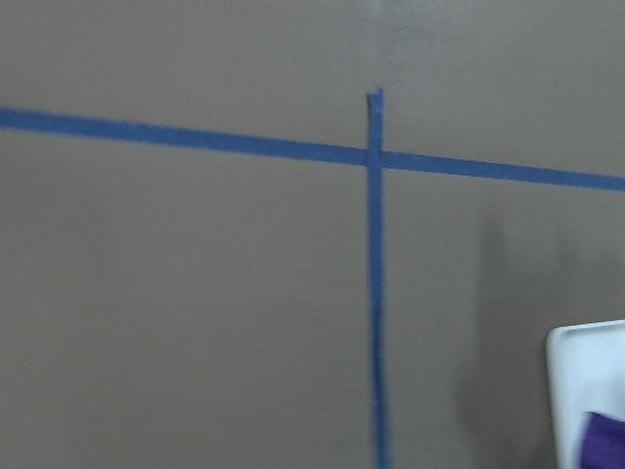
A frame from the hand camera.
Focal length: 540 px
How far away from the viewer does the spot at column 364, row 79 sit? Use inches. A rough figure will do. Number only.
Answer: 12
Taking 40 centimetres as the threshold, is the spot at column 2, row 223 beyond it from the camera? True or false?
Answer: false
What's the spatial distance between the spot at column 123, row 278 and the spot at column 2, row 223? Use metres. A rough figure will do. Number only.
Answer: 0.06
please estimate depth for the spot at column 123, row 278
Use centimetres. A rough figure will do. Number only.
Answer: 26
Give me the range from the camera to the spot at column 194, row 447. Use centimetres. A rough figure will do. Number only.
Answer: 27
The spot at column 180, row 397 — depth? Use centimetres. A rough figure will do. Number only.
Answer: 27
